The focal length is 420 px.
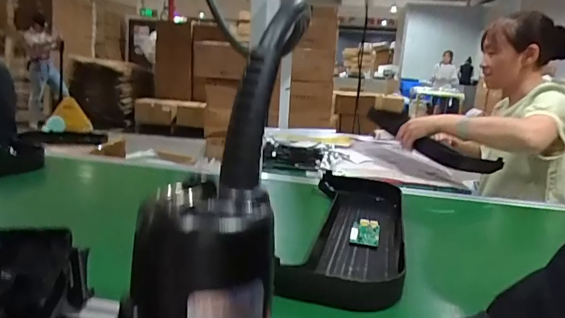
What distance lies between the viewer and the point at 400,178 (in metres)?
1.12

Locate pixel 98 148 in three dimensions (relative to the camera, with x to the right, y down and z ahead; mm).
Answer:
(-1047, -62, 2368)

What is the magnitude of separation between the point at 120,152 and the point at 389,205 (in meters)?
2.00

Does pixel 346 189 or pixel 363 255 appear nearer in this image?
pixel 363 255

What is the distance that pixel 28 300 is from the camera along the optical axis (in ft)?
1.10

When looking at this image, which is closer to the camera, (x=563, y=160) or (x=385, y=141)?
(x=563, y=160)

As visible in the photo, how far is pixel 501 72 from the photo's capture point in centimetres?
124.8

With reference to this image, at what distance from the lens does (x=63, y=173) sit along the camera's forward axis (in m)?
1.03

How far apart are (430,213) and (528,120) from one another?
37.0 cm

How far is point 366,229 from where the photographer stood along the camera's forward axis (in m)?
0.76

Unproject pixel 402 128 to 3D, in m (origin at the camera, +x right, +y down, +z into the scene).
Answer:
(0.338, -0.087, 1.167)

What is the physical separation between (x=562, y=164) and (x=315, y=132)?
84.8 centimetres

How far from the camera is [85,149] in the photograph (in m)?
2.37

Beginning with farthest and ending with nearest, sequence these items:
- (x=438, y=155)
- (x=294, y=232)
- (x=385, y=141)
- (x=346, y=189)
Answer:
(x=385, y=141), (x=438, y=155), (x=346, y=189), (x=294, y=232)

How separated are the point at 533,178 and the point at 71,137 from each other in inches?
91.75

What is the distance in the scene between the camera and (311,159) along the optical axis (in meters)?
1.26

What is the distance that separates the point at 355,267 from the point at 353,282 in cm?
11.3

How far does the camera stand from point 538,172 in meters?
1.16

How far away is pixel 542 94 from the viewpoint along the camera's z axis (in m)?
1.10

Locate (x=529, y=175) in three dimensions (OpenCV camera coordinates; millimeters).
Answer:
(693, 47, 1166)

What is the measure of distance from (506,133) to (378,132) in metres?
0.73

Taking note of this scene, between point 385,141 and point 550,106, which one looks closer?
point 550,106

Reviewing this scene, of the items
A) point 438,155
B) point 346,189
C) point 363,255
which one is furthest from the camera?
point 438,155
